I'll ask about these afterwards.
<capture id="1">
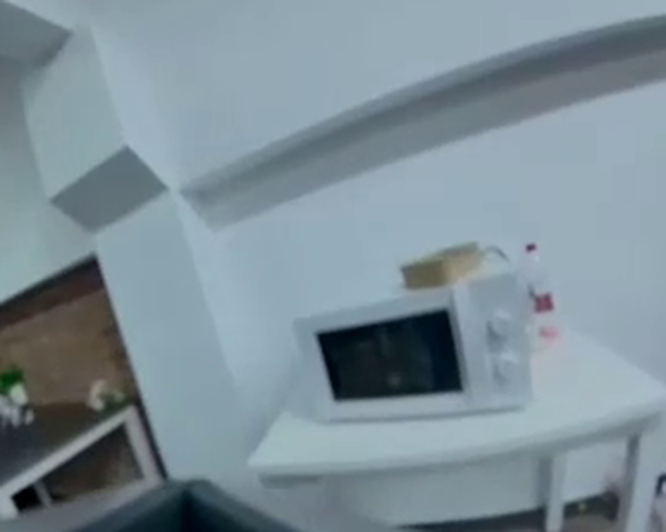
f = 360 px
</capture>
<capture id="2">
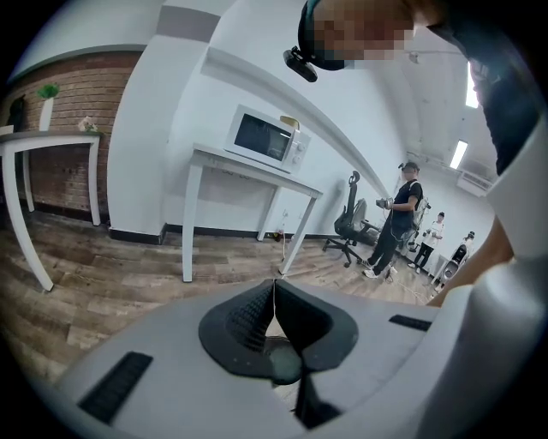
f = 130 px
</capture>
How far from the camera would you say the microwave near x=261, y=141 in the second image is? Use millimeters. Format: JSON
{"result_mm": 603}

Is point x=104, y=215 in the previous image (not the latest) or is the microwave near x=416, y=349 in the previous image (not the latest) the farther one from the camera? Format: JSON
{"result": "point x=104, y=215 in the previous image (not the latest)"}

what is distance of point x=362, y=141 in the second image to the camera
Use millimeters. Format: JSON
{"result_mm": 1511}

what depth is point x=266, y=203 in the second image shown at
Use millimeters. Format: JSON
{"result_mm": 1356}

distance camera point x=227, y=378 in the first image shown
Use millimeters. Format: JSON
{"result_mm": 1093}

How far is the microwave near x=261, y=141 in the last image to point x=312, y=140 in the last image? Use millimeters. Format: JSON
{"result_mm": 953}

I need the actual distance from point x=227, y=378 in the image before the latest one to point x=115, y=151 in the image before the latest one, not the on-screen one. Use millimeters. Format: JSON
{"result_mm": 808}

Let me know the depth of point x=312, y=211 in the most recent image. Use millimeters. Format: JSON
{"result_mm": 881}

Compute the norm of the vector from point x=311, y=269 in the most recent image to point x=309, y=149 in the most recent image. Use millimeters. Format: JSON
{"result_mm": 1305}

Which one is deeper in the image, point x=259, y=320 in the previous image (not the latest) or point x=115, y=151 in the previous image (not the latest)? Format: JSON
{"result": "point x=259, y=320 in the previous image (not the latest)"}

